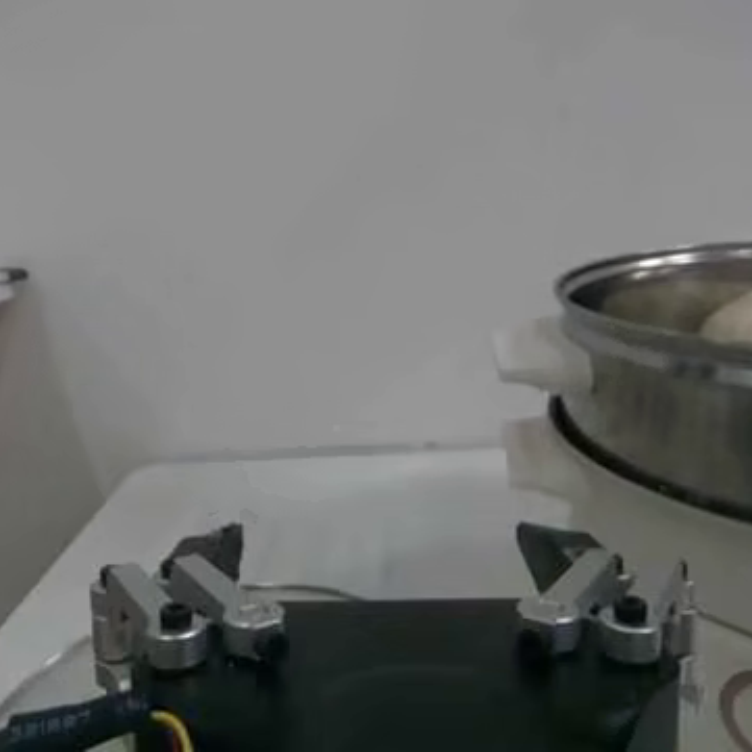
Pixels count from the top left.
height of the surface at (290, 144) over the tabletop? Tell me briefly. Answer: Its height is 31.2 centimetres.
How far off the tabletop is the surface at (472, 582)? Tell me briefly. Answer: Its height is 0.0 centimetres.
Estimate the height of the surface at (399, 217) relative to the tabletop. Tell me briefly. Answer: It's 23.8 centimetres up.
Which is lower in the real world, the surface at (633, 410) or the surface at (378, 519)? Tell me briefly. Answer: The surface at (378, 519) is lower.
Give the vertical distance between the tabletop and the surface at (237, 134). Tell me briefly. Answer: Its height is 32.5 centimetres.
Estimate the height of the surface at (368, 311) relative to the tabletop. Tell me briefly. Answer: It's 14.8 centimetres up.
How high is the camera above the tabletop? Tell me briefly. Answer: The camera is at 30.3 centimetres.
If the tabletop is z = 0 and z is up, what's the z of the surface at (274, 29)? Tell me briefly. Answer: Its height is 41.2 centimetres.
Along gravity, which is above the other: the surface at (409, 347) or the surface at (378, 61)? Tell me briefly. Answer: The surface at (378, 61) is higher.
